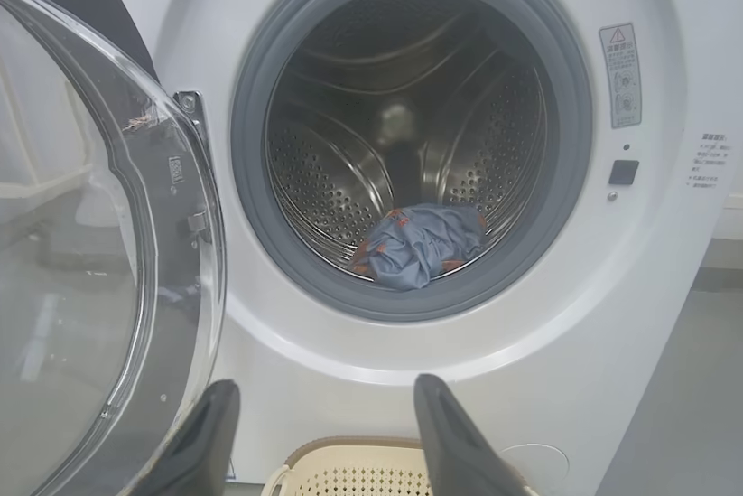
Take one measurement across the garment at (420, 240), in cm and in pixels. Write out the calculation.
Real size: about 17.1 cm
Edge pixels: (362, 274), (476, 209)
Apparent size = sqrt((476 - 362)^2 + (274 - 209)^2) = 131 px
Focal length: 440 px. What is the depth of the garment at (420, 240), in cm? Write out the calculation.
Distance = focal length * real size / apparent size = 440 * 17.1 / 131 = 57.4 cm
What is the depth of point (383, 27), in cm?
60.2
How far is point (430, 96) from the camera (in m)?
0.672
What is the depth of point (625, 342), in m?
0.467
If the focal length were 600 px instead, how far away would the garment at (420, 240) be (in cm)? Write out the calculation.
Distance = focal length * real size / apparent size = 600 * 17.1 / 131 = 78.3 cm
